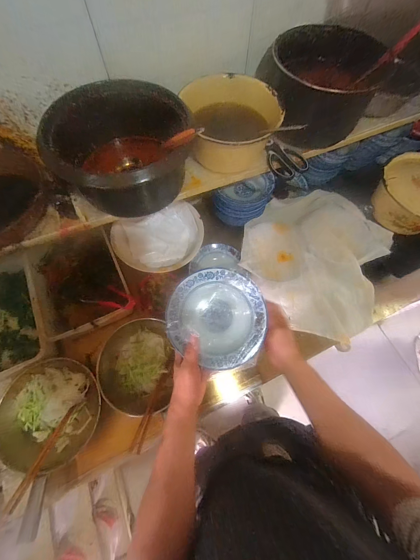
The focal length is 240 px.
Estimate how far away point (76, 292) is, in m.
0.620
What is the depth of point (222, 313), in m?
0.405
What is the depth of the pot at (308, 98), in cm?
54.2
